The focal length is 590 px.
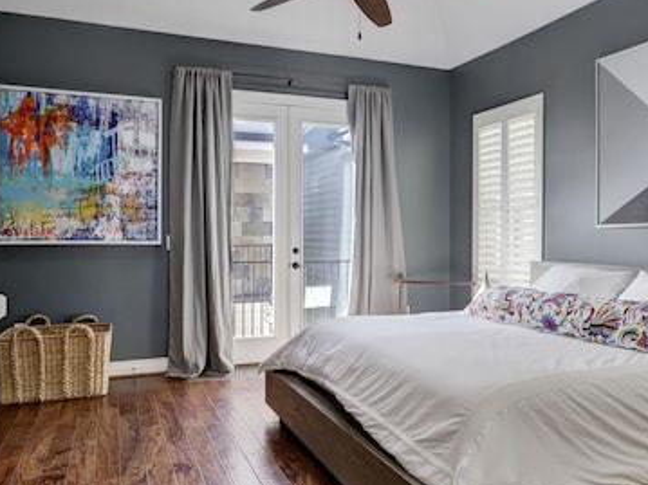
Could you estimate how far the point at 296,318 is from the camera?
5145 millimetres

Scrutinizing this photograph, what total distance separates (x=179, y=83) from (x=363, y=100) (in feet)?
5.21

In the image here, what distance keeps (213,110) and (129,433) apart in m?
2.56

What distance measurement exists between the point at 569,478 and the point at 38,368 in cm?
349

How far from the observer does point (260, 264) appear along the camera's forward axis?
502 centimetres

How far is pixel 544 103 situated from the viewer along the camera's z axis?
4455 mm

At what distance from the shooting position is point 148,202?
461 cm

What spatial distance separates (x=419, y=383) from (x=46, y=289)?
3.32 m

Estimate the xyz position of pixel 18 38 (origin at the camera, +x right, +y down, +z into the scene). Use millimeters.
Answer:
(-2227, -1490, 4350)

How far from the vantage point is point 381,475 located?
2.13 metres

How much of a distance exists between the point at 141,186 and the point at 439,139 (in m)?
2.79

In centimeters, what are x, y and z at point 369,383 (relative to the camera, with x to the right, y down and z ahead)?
(19, 59, 247)

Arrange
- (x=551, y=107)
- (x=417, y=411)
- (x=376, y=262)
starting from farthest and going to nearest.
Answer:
1. (x=376, y=262)
2. (x=551, y=107)
3. (x=417, y=411)

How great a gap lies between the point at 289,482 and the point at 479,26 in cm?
387

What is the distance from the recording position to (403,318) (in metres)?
3.45

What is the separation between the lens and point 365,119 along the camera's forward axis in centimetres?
522

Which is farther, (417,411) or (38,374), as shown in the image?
(38,374)

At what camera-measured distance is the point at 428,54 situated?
539cm

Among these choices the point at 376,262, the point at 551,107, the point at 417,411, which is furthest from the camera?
the point at 376,262

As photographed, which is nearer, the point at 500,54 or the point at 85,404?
the point at 85,404

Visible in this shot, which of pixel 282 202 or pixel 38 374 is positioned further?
pixel 282 202

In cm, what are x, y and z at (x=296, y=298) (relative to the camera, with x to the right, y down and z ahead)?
(-23, 49, 513)

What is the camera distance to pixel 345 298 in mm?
5287
